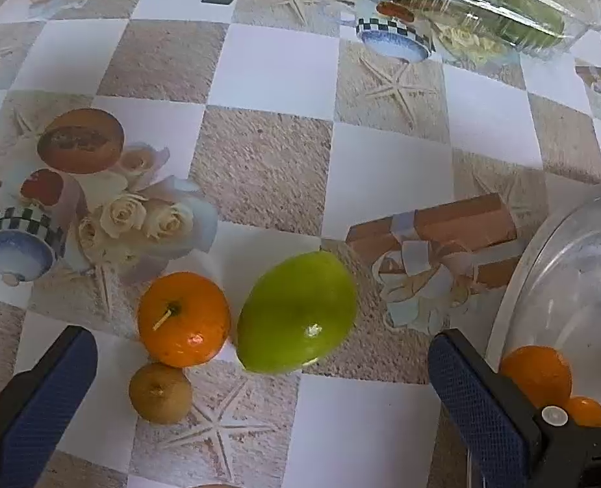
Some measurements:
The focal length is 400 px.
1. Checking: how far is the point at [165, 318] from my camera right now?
The depth is 5.5 in.
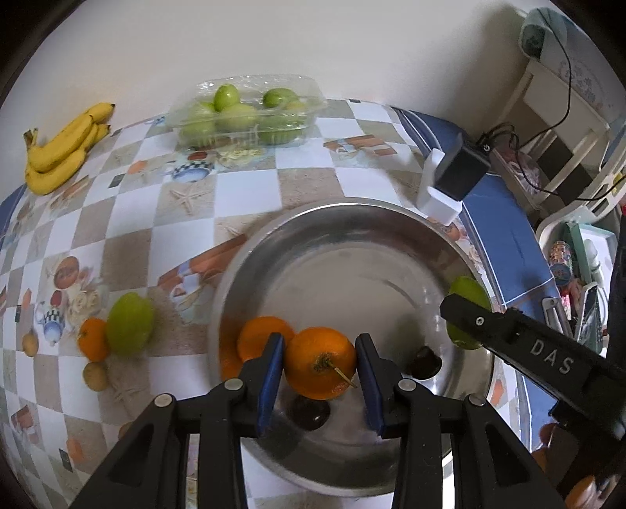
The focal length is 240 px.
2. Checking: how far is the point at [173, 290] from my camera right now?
The depth is 7.0 in.
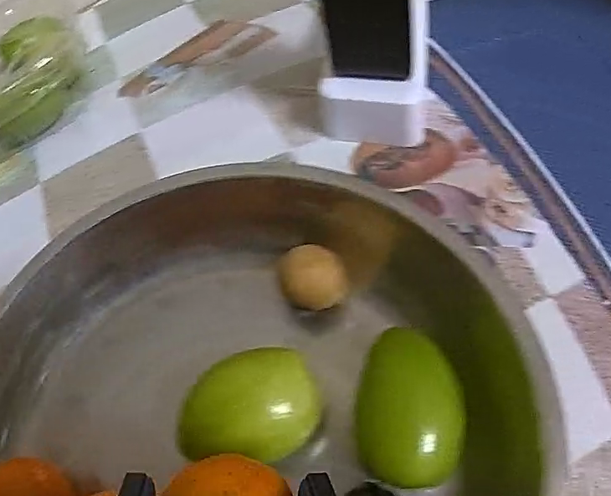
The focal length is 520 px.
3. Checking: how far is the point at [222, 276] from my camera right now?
The depth is 8.6 in.
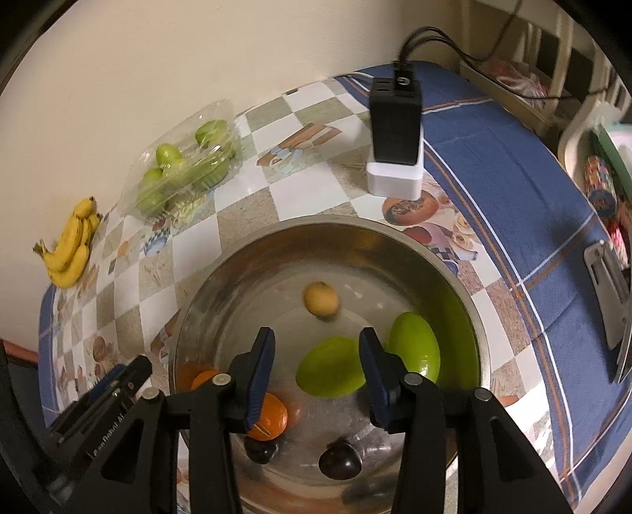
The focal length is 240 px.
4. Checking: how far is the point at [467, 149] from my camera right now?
The depth is 8.0 in.
